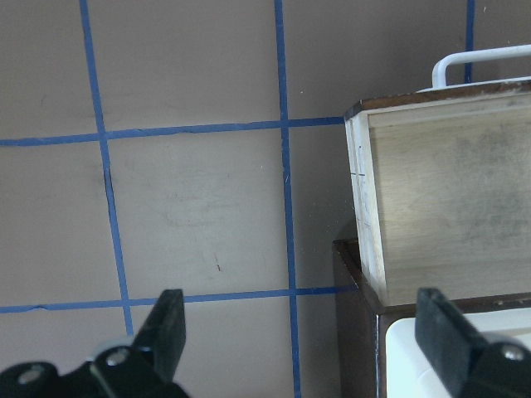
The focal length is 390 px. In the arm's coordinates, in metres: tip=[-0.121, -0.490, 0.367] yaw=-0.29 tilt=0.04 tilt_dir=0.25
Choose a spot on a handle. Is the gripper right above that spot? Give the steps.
Handle: pixel (515, 51)
Going straight down, the gripper lands at: (278, 175)
Offset right in the image ~ 0.222 m
Offset up in the image ~ 0.132 m
Image right, in the arm's axes = (cos(yaw), sin(yaw)) = (cos(-0.29), sin(-0.29)) = (0.958, -0.286)
Image up, in the arm's axes = (-sin(yaw), cos(yaw)) = (0.286, 0.958)
Move = offset right * image right + offset up * image up = 0.222 * (0.958, -0.286) + 0.132 * (0.286, 0.958) = (0.250, 0.063) m
New position = tip + move = (-0.121, -0.490) + (0.250, 0.063) = (0.129, -0.427) m
Length of the move = sqrt(0.250**2 + 0.063**2) = 0.258 m
Lined up (within 0.02 m)? 0.258 >= 0.02, so no
